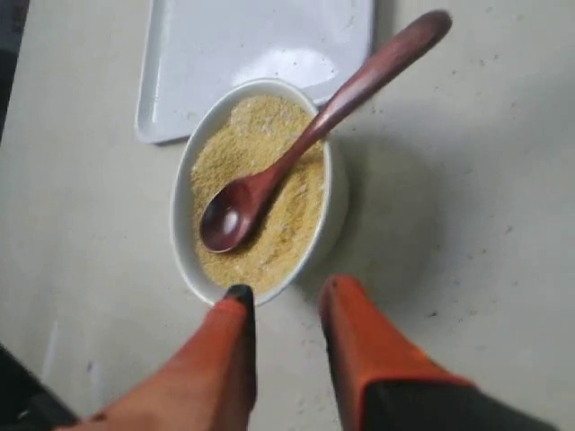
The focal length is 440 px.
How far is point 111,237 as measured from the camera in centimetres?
44.7

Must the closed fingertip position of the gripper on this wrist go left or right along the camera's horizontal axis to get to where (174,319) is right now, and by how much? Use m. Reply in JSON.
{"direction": "left", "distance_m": 0.091}

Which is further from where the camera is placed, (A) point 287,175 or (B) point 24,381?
(B) point 24,381

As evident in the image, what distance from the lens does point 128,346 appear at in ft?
1.30

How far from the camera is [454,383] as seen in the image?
0.07m

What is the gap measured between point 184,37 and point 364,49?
8.46 inches

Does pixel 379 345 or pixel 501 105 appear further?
pixel 501 105

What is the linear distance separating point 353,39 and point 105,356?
1.171 ft

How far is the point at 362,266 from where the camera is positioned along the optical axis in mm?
247

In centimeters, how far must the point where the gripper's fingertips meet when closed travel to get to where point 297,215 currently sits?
10.6

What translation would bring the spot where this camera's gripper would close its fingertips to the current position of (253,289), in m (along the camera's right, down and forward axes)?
(-0.019, 0.016, 0.118)

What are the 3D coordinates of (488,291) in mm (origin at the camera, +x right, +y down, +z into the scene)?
(91, 43, 202)

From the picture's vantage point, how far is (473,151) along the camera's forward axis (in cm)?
21.5

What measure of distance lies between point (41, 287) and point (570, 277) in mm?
560

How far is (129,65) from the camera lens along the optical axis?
47.7 centimetres

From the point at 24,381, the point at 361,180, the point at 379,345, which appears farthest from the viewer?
the point at 24,381

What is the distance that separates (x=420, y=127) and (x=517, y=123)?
0.155 ft

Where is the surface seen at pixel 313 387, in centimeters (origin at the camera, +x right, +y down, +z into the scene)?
(1.5, 11.0, 25.7)

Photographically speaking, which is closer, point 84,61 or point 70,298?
point 70,298

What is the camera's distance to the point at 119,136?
1.541 feet

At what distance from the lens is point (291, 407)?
26.5 centimetres

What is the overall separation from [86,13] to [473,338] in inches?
23.43

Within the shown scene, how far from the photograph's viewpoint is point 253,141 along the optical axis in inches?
10.00

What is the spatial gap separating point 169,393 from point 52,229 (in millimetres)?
555

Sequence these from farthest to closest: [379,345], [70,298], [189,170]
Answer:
[70,298] → [189,170] → [379,345]

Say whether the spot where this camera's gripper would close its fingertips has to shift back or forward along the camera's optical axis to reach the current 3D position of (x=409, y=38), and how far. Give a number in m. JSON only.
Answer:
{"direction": "forward", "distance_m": 0.051}

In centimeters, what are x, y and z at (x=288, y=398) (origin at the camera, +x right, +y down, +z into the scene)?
(0.2, 12.1, 26.7)
